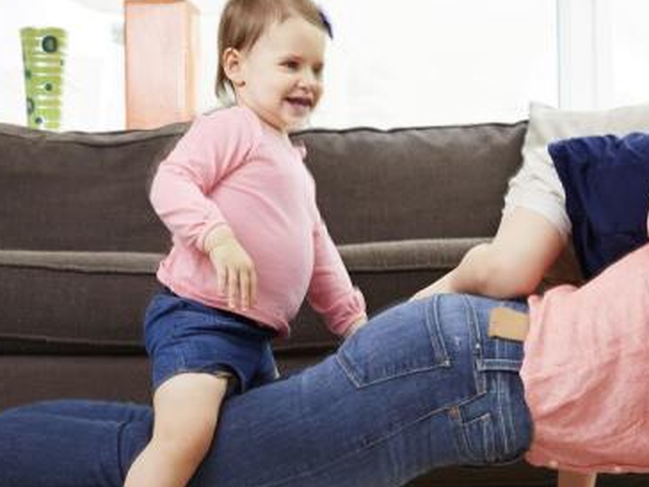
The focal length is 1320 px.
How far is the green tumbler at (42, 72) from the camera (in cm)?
340.6
